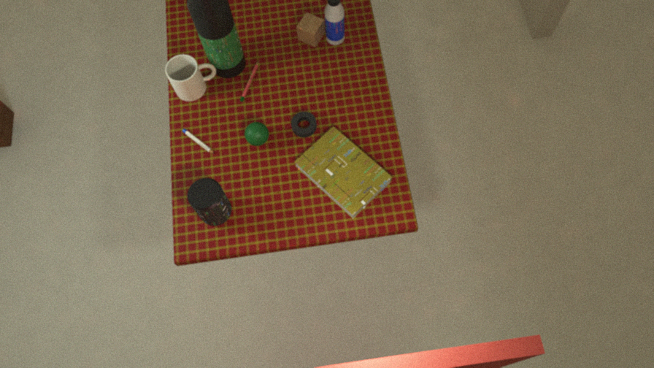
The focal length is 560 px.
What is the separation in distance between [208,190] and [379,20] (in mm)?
1625

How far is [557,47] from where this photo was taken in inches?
95.97

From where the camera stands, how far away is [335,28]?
1.37 m

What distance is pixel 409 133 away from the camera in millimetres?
2307

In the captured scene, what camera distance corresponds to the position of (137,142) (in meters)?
2.34

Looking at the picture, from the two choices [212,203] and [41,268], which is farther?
[41,268]

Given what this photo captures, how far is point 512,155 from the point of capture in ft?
7.38

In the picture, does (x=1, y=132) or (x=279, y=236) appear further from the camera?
(x=1, y=132)

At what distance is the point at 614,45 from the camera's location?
7.969 ft

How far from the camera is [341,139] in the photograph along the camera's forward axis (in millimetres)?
1301

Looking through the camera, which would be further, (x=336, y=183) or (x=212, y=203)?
(x=336, y=183)

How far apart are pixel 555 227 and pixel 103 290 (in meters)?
1.72

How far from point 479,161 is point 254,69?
117.3 centimetres

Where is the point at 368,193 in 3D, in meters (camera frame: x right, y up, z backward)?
(0.093, -0.022, -1.247)

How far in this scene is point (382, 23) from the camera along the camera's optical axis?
8.278 feet

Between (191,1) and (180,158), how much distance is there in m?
0.36

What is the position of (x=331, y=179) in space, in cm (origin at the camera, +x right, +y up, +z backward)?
(0.9, 1.1, -126.4)
